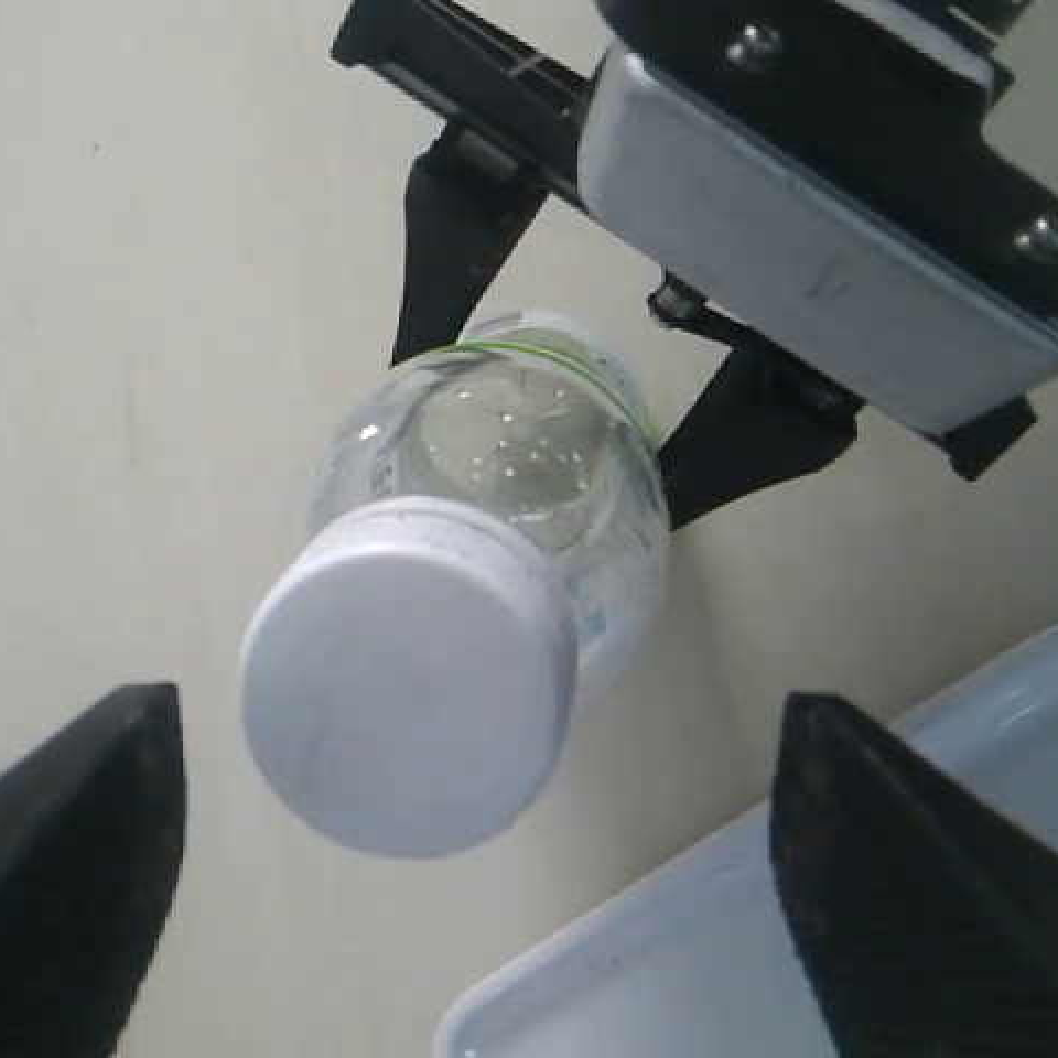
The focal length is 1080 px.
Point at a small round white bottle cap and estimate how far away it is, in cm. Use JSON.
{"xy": [411, 651], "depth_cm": 11.7}
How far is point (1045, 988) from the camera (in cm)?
6.8
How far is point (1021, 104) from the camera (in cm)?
30.4
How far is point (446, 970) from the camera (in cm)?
35.6
